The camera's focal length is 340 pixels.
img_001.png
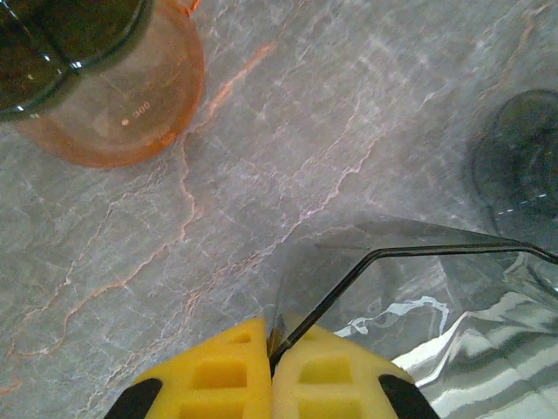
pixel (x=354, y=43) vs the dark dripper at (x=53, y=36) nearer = the dark dripper at (x=53, y=36)
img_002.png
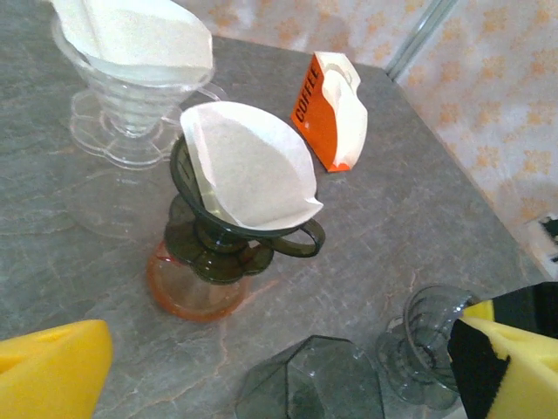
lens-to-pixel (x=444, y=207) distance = 24 inches
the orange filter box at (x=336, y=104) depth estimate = 19 inches
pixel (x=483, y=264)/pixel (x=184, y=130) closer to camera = pixel (x=184, y=130)
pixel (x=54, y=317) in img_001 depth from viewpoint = 7 inches
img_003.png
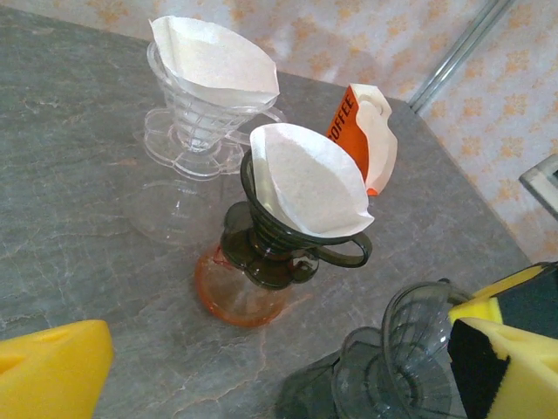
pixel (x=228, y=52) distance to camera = 11 inches
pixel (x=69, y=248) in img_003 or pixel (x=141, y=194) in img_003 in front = pixel (x=69, y=248) in img_003
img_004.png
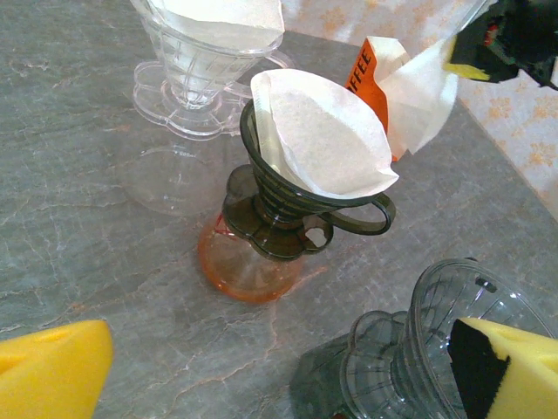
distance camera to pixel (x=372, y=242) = 17 inches
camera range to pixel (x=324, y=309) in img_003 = 16 inches
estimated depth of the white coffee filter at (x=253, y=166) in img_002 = 10 inches
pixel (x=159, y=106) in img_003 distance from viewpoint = 20 inches
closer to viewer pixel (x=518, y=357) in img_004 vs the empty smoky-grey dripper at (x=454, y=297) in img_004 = pixel (x=518, y=357) in img_004
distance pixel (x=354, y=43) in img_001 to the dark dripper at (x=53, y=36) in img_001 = 6 inches
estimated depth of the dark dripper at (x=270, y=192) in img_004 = 9 inches
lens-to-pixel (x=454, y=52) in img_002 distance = 31 inches
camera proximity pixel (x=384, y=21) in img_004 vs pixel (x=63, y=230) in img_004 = pixel (x=63, y=230) in img_004
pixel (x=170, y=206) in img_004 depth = 14 inches
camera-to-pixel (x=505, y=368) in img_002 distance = 3 inches
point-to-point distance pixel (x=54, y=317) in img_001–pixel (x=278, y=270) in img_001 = 5 inches
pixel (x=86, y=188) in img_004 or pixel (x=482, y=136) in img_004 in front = pixel (x=86, y=188) in img_004
